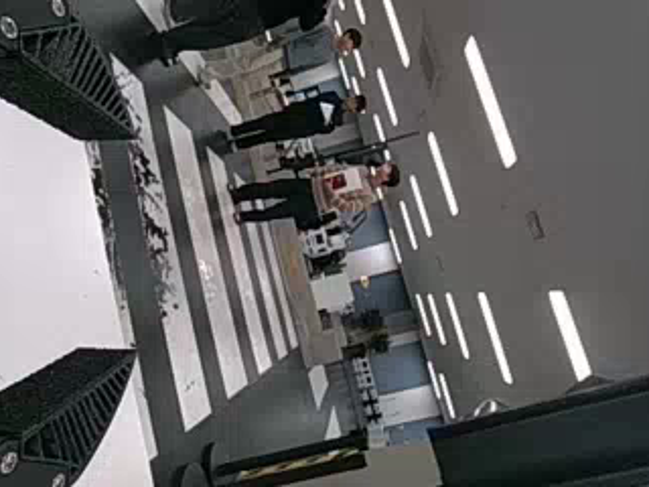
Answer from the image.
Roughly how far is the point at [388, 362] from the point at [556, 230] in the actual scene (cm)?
1167.5 cm.

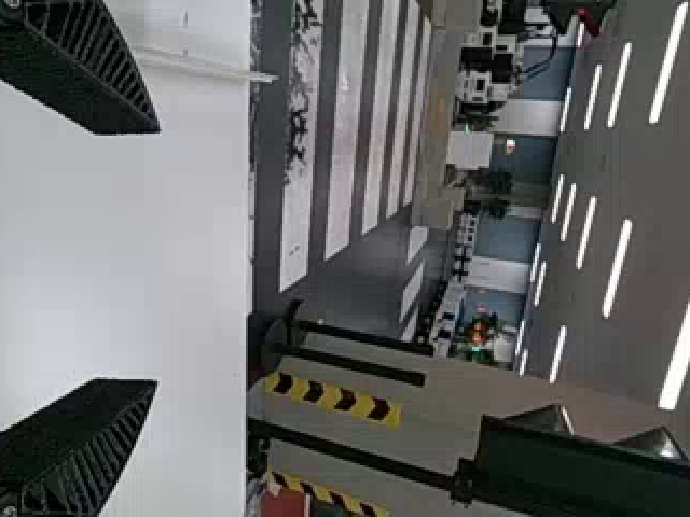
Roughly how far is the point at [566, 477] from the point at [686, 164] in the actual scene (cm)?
404.4 cm.

